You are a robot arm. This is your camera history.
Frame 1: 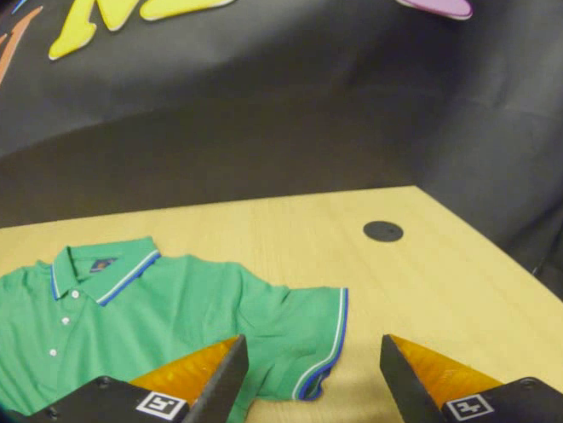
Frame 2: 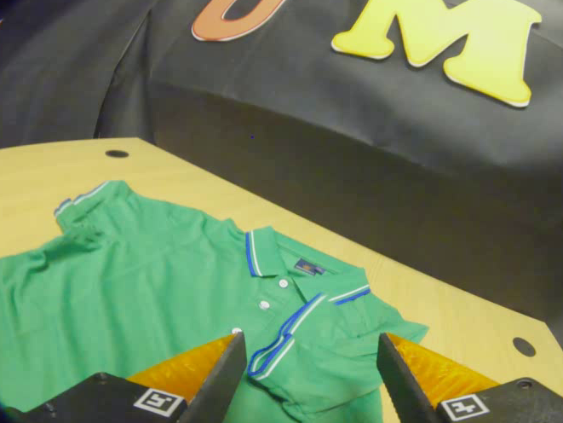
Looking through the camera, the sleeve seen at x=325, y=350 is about 196 mm away.
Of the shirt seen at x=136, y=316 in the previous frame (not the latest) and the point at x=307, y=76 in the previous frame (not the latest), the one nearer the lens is the shirt seen at x=136, y=316 in the previous frame (not the latest).
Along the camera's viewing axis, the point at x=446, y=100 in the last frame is 330 mm out.
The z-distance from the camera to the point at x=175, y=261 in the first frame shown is 301 mm.
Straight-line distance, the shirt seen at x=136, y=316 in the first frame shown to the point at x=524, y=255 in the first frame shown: 709 mm.
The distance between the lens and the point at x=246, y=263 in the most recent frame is 294 mm.
